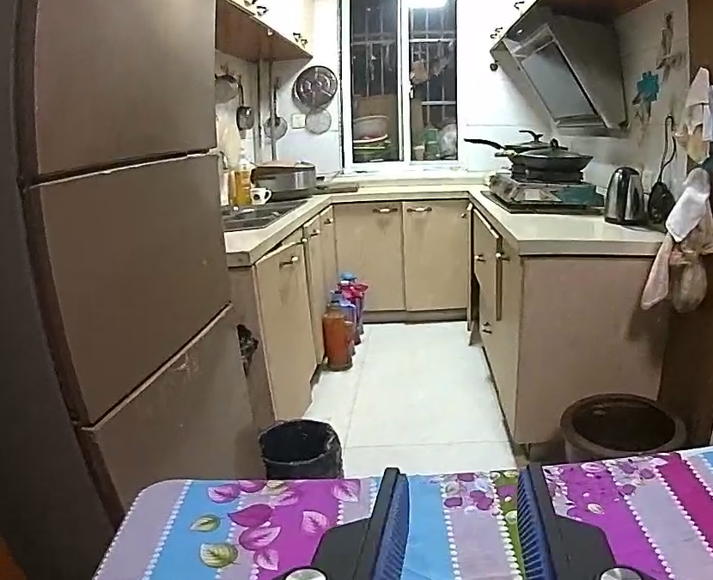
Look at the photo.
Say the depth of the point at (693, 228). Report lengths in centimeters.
121.0 cm
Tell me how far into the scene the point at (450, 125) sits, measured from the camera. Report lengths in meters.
3.365 m
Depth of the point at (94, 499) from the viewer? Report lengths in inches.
28.9 in
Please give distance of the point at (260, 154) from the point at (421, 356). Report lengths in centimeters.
160.4 cm
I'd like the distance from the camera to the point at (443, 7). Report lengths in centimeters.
312.7 cm
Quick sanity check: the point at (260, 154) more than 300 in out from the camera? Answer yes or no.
no
